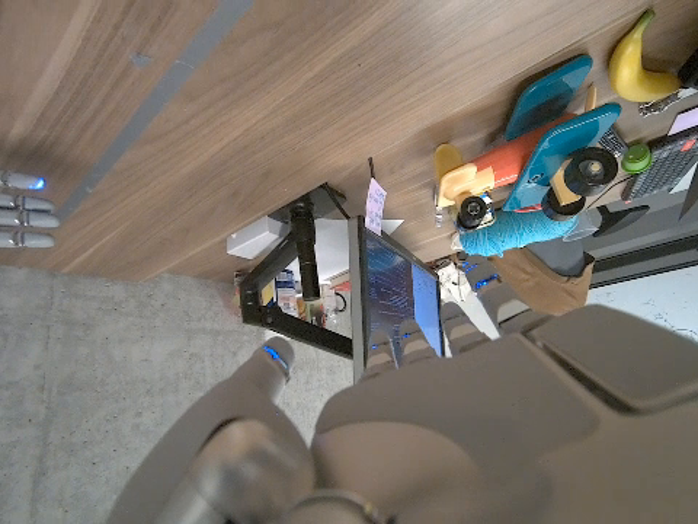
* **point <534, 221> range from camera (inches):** 32
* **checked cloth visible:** N.
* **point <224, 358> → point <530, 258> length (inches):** 57
